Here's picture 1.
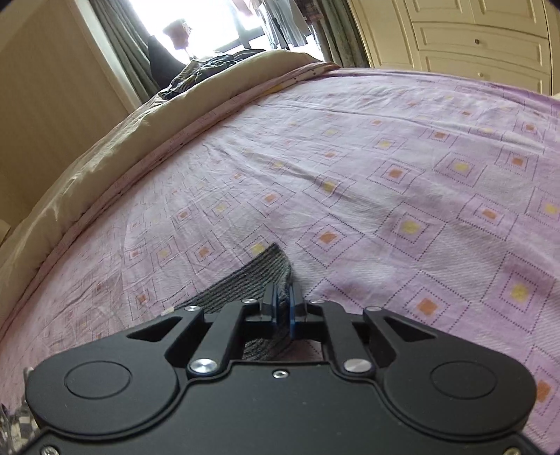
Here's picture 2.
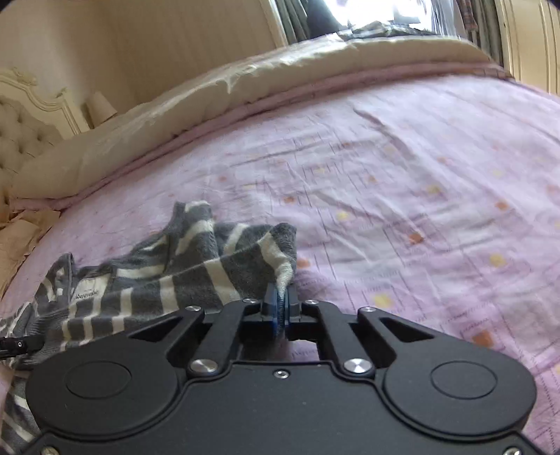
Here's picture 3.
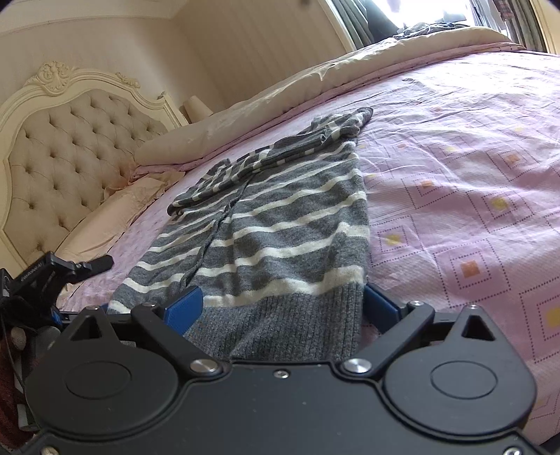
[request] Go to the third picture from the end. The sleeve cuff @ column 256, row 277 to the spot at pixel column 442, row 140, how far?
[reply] 21.6 cm.
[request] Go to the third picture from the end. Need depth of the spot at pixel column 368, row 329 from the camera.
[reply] 8.0 cm.
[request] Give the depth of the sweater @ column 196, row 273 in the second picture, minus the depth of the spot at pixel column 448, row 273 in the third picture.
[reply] 6.0 cm.
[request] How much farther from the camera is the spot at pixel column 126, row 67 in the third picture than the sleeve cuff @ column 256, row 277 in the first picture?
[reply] 125.2 cm.
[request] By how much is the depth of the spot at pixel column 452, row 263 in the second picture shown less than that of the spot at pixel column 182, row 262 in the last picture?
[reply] 14.8 cm.
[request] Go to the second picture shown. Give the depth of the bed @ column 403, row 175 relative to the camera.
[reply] 22.0 cm.
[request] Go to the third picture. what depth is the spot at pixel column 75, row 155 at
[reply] 96.6 cm.
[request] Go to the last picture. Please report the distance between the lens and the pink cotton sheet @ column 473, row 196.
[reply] 14.5 cm.
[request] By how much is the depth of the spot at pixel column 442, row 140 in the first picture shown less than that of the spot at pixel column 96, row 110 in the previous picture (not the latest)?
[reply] 116.0 cm.
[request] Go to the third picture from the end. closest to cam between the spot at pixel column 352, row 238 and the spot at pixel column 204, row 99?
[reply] The spot at pixel column 352, row 238.
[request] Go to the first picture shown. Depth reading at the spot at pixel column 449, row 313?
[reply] 11.4 cm.
